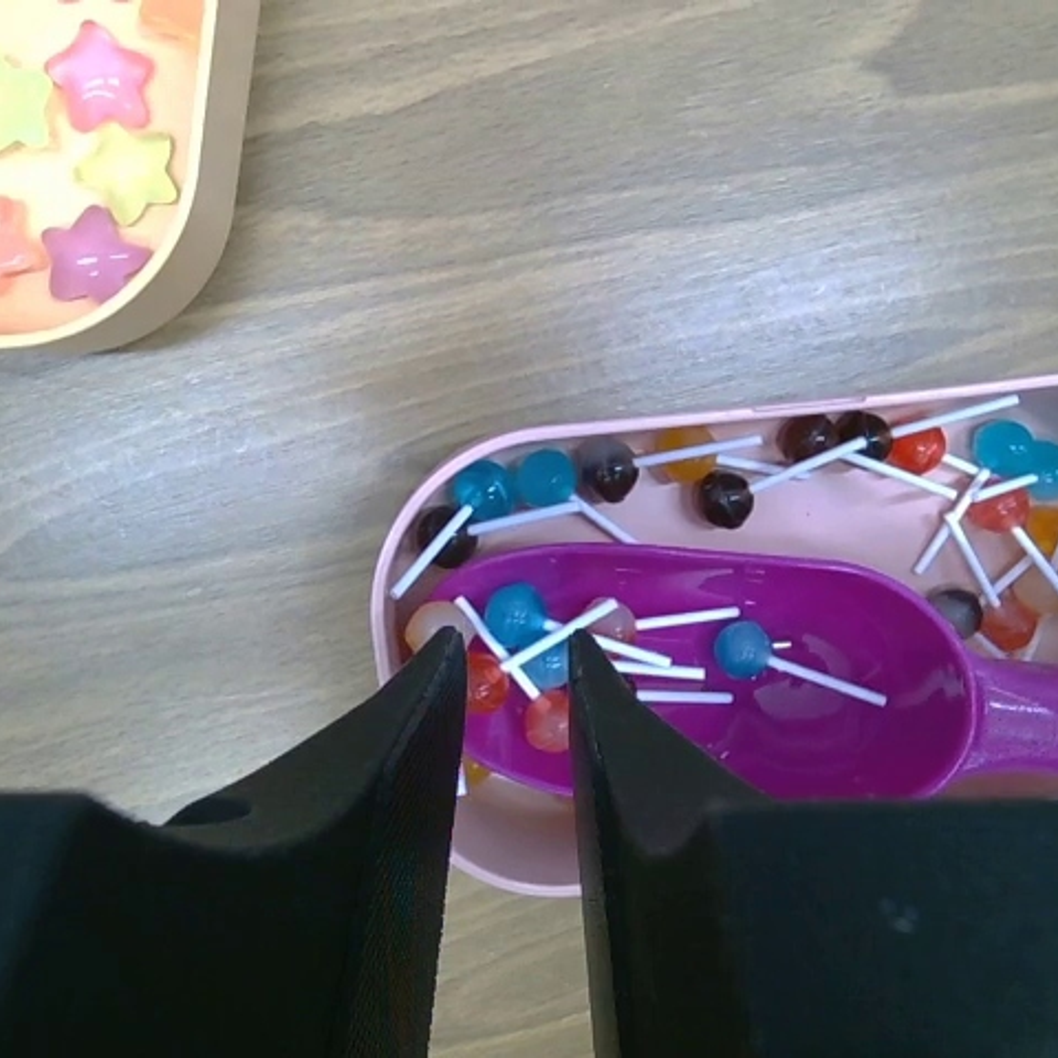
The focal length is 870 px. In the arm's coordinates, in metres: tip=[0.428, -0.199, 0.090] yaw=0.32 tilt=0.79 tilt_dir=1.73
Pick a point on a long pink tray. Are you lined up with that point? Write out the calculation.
Long pink tray: at (514, 838)
Spot straight below the gripper: (488, 602)
Offset right in the image ≈ 0.005 m
Offset up in the image ≈ -0.056 m
Image right, in the arm's axes = (cos(yaw), sin(yaw)) = (cos(0.32), sin(0.32)) = (0.949, 0.315)
Image up, in the arm's axes = (-sin(yaw), cos(yaw)) = (-0.315, 0.949)
Move = offset right × image right + offset up × image up = 0.005 × (0.949, 0.315) + (-0.056) × (-0.315, 0.949) = (0.022, -0.052) m
Target = tip + move = (0.428, -0.199) + (0.022, -0.052) = (0.450, -0.251) m
Distance to move = √(0.022² + (-0.052)²) = 0.056 m
Lined up (within 0.02 m)? 0.056 ≥ 0.02, so no
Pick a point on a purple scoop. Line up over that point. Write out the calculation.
Purple scoop: at (966, 715)
Spot straight below the gripper: (488, 602)
Offset right in the image ≈ 0.093 m
Offset up in the image ≈ -0.019 m
Image right, in the arm's axes = (cos(yaw), sin(yaw)) = (cos(0.32), sin(0.32)) = (0.949, 0.315)
Image up, in the arm's axes = (-sin(yaw), cos(yaw)) = (-0.315, 0.949)
Move = offset right × image right + offset up × image up = 0.093 × (0.949, 0.315) + (-0.019) × (-0.315, 0.949) = (0.094, 0.011) m
Target = tip + move = (0.428, -0.199) + (0.094, 0.011) = (0.522, -0.188) m
Distance to move = √(0.094² + 0.011²) = 0.095 m
Already lined up (within 0.02 m)? 0.095 ≥ 0.02, so no
